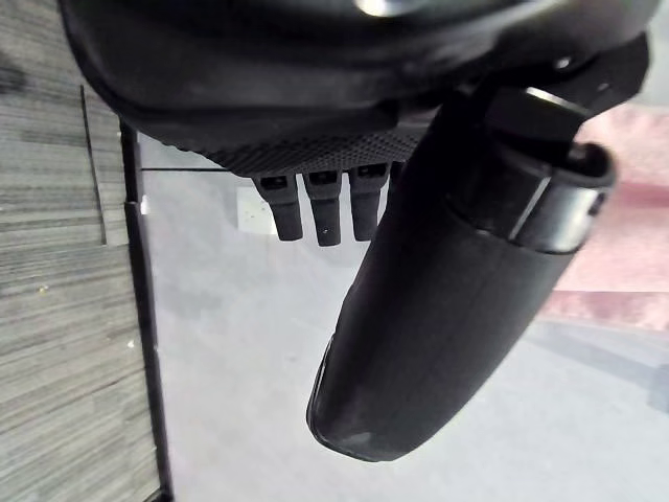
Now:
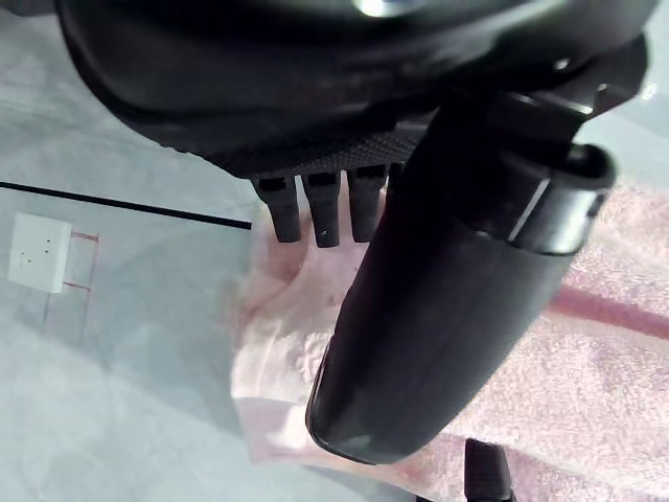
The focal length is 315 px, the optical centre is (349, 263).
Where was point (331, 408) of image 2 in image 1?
on the gripper
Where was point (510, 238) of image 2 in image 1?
on the gripper
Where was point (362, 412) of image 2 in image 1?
on the gripper
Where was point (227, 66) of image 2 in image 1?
on the gripper
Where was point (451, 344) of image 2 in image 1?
on the gripper
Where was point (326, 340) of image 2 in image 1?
hidden
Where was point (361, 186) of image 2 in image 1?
on the gripper
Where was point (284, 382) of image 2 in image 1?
hidden
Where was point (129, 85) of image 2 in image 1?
on the gripper
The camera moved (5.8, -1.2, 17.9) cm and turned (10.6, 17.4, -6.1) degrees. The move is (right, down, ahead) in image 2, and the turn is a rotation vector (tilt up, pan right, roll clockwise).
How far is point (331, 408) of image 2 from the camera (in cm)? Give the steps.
Same point in image 1: it moves with the camera, so can't triangulate
Depth ≈ 6.9 cm
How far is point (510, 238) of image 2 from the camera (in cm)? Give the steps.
Same point in image 1: it moves with the camera, so can't triangulate
Depth ≈ 4.3 cm
